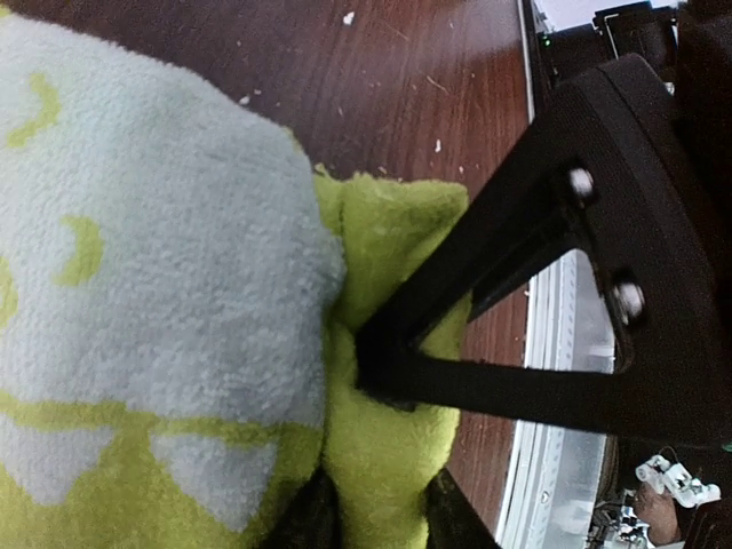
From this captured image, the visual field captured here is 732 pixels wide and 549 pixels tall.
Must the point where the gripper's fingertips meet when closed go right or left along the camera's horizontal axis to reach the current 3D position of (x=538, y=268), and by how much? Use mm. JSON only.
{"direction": "right", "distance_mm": 41}

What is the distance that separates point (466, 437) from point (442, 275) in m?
0.114

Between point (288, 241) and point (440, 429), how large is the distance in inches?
2.14

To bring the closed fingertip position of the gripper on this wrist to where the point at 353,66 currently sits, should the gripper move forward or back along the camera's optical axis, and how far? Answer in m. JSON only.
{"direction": "forward", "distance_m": 0.023}

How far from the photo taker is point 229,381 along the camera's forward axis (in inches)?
2.45

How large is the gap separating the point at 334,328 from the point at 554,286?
241 millimetres

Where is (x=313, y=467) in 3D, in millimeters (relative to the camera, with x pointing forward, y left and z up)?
(80, 14, -41)

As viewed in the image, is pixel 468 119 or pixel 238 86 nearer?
pixel 238 86

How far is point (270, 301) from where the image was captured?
0.068m

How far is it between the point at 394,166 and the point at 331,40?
0.049m

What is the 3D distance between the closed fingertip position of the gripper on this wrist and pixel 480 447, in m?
0.101

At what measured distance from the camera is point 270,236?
0.068 m

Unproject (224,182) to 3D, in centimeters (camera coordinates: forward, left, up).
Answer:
(6.1, 2.6, 1.8)

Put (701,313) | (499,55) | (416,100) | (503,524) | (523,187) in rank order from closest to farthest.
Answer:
1. (701,313)
2. (523,187)
3. (416,100)
4. (503,524)
5. (499,55)

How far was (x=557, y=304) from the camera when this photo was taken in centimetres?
27.9

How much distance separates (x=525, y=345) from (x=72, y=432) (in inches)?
9.06

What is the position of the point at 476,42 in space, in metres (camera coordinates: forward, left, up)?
(0.203, -0.063, 0.153)

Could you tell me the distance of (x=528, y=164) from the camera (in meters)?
0.062

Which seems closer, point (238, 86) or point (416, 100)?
point (238, 86)

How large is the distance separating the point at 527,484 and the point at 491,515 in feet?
0.203

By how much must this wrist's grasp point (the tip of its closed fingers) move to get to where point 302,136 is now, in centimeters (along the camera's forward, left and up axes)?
(0.6, 2.1, 9.4)

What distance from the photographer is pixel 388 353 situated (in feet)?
0.283

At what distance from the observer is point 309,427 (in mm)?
78

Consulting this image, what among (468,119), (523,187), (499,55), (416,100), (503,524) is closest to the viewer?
(523,187)

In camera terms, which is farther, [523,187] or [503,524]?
[503,524]

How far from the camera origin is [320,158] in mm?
104

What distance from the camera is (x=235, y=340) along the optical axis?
0.207 feet
